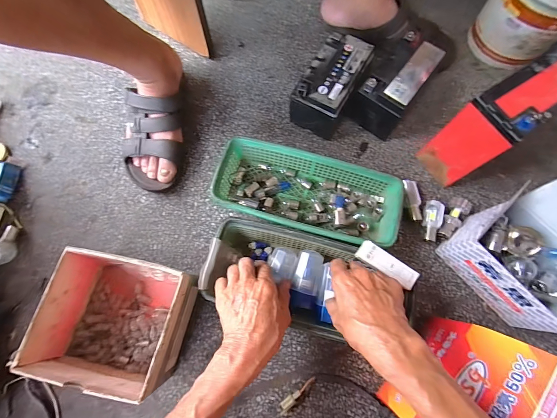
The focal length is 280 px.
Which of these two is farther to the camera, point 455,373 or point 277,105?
point 277,105

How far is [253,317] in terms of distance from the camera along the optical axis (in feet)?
1.04

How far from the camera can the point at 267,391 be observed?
410 millimetres

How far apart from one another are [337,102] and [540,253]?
14.02 inches

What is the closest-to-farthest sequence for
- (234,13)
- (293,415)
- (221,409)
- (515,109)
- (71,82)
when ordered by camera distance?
(221,409) → (515,109) → (293,415) → (71,82) → (234,13)

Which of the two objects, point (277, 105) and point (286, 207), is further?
point (277, 105)

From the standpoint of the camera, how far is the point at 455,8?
650 mm

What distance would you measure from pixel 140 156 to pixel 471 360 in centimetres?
54.5

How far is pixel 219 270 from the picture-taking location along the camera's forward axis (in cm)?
41.2

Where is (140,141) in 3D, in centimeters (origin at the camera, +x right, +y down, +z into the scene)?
(-23.7, -11.4, 47.3)

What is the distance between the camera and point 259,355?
0.30 meters

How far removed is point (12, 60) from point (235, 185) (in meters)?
0.55

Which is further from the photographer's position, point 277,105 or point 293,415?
point 277,105

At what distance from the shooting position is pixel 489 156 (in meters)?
0.39

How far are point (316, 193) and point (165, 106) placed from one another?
296 millimetres

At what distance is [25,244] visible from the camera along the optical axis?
1.527 ft

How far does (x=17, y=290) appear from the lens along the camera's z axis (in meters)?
0.44

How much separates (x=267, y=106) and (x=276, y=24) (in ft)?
0.70

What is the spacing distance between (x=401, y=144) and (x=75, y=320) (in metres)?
0.61

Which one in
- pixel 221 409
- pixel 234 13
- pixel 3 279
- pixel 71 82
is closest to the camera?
pixel 221 409

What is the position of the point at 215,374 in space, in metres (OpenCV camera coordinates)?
(-0.065, 0.169, 0.283)

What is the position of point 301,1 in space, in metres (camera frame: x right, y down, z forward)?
(0.053, -0.478, 0.639)

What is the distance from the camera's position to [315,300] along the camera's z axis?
0.40 meters
